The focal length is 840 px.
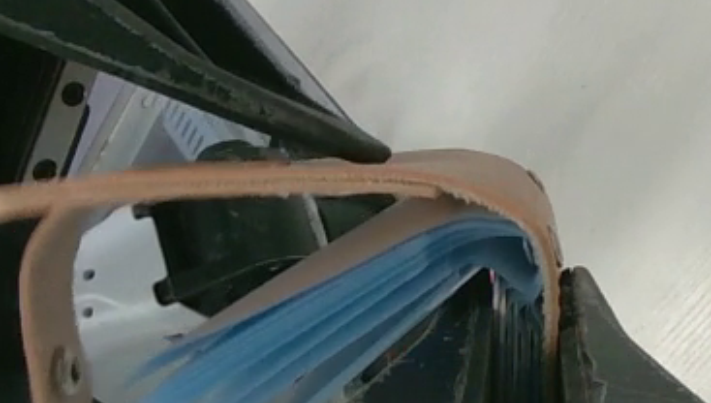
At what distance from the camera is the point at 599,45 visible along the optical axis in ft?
1.449

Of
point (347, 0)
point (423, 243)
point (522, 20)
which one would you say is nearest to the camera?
point (423, 243)

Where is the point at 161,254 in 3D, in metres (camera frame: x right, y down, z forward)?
(-0.090, 0.026, 0.435)

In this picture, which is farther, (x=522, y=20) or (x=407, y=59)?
(x=407, y=59)

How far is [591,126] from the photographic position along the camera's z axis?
0.443 meters

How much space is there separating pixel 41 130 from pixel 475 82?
12.89 inches

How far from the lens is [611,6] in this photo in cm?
43.8

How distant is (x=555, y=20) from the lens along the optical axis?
18.25 inches

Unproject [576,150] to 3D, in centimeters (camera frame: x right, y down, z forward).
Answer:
(12.2, -2.8, 44.9)

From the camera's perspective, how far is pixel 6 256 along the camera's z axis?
211 mm

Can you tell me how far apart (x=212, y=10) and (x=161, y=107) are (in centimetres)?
53.4

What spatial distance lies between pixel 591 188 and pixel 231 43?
0.285 metres

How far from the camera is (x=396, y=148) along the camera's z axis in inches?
21.28

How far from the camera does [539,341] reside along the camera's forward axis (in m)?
0.106

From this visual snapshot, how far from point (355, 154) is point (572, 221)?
1.007 feet

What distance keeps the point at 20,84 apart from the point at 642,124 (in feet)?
1.015

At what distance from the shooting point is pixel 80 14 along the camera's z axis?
0.522 feet

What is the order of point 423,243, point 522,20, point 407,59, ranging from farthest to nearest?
point 407,59 → point 522,20 → point 423,243

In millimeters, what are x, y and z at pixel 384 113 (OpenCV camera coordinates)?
(21, -57, 552)

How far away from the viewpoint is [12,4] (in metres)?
0.157

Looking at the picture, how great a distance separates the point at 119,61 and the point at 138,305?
28.6 centimetres
